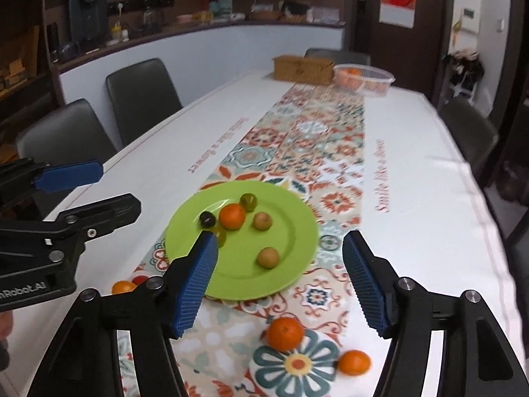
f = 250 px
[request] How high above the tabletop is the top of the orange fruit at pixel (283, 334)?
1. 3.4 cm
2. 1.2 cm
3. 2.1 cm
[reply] 1
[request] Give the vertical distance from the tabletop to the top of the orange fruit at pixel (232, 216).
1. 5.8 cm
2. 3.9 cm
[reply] 2
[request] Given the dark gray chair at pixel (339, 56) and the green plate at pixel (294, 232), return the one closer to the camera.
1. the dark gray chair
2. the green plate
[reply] 2
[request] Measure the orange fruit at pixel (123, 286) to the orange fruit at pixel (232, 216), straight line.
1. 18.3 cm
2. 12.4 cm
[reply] 1
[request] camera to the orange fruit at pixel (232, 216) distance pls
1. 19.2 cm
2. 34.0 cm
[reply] 2
